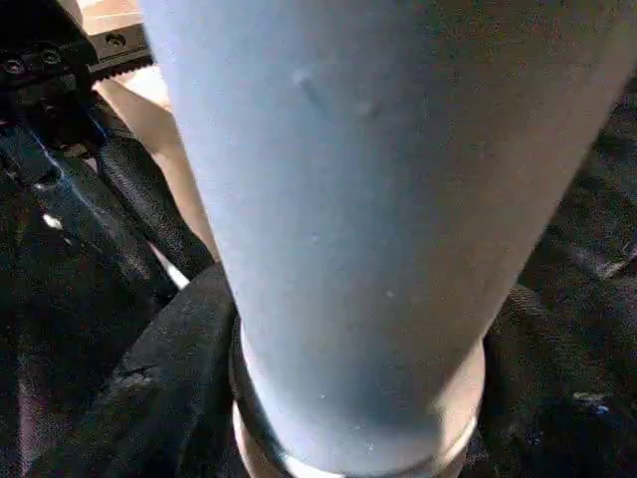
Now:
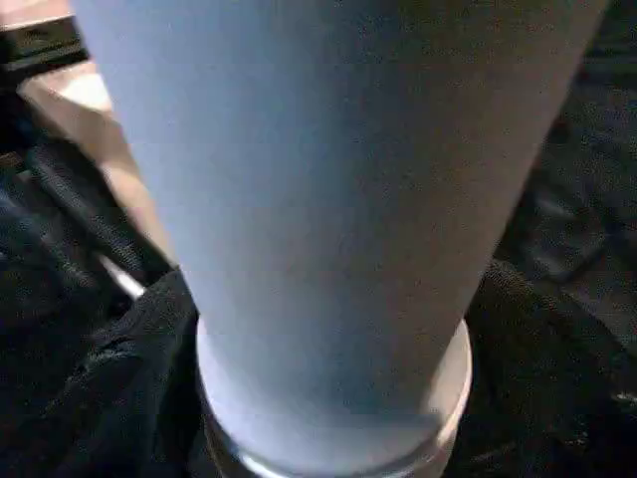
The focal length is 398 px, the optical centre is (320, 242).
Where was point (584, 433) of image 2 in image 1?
on the gripper
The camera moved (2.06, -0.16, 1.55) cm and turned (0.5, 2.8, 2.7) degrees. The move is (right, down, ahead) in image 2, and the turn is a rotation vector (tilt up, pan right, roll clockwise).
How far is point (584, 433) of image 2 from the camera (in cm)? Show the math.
Same point in image 1: it moves with the camera, so can't triangulate
Estimated depth ≈ 6.1 cm
